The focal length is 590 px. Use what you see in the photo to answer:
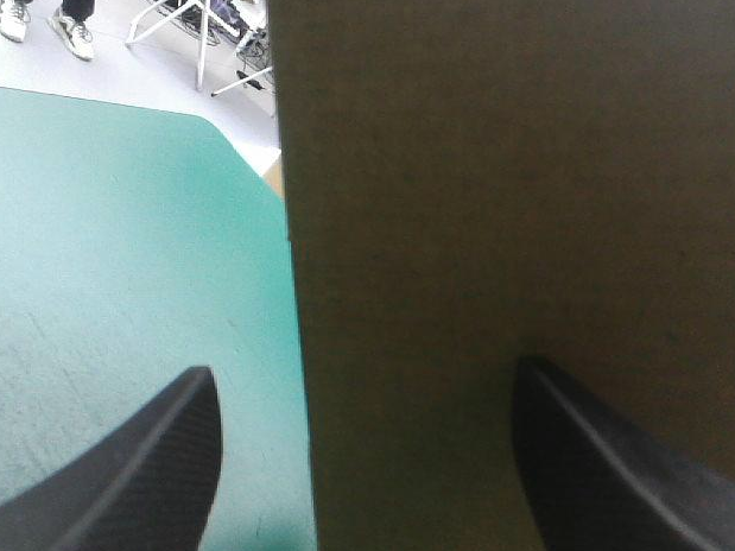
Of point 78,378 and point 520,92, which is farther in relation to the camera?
point 78,378

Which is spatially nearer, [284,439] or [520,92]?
[520,92]

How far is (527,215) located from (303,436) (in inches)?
19.04

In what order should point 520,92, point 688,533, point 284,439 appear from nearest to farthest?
point 688,533, point 520,92, point 284,439

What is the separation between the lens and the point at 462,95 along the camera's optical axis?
0.102 metres

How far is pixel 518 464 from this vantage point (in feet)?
0.388

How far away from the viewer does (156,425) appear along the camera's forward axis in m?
0.092

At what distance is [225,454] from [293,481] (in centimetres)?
6.8

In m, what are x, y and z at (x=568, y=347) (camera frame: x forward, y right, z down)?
(0.118, 0.040, 0.014)

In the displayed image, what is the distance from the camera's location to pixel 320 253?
0.109 m

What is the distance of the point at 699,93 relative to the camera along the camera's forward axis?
0.100m

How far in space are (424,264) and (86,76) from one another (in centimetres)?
255.6

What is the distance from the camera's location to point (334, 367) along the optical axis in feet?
0.393

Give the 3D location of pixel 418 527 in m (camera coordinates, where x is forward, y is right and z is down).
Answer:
(0.137, 0.012, 0.057)

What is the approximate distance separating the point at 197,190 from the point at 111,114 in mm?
140

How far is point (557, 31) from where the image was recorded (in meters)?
0.098

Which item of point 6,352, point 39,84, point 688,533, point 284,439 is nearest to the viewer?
point 688,533

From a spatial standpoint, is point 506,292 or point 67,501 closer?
point 67,501

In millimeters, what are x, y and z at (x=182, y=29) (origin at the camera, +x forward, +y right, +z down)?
(3348, -1069, -1426)

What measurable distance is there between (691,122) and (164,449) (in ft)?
0.334

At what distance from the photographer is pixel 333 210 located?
107 mm

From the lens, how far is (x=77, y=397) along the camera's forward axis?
0.421m

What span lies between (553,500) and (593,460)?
0.065ft
